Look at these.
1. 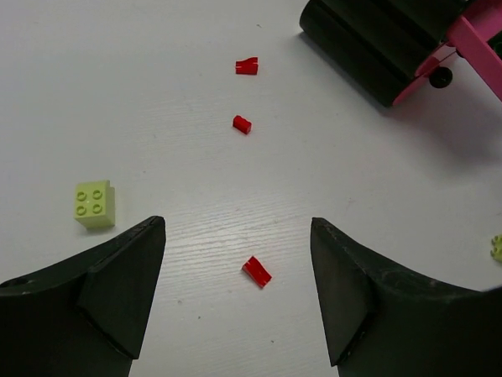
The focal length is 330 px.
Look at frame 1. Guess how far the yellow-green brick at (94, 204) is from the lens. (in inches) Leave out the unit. 13.5
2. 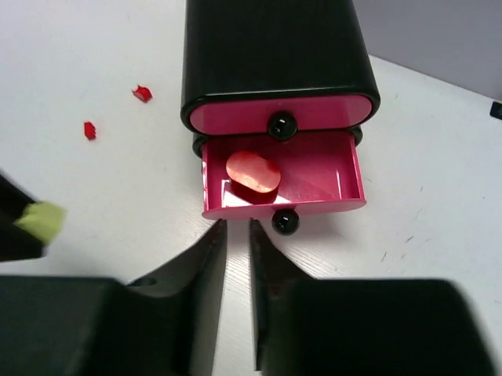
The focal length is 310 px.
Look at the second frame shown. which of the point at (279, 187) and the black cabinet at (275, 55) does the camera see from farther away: point at (279, 187)
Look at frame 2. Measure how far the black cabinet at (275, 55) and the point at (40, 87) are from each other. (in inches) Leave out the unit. 18.1
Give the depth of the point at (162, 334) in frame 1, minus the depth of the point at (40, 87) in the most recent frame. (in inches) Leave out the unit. -7.5
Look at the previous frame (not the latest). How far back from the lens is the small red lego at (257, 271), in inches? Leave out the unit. 14.3
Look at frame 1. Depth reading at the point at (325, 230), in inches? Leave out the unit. 4.9
